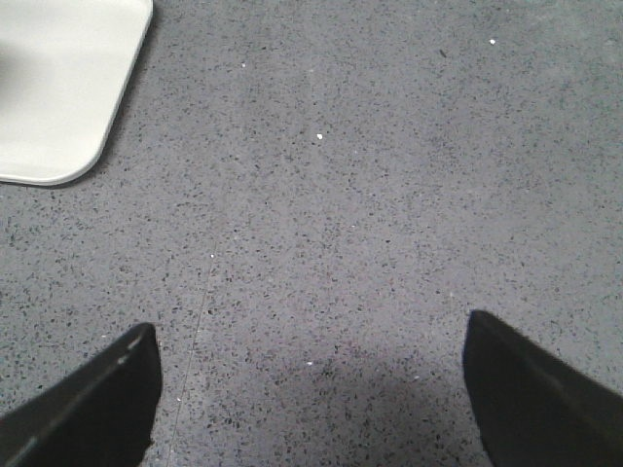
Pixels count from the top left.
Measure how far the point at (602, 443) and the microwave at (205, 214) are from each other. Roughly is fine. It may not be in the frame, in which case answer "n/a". n/a
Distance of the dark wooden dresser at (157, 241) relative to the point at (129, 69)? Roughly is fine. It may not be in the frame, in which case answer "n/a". n/a
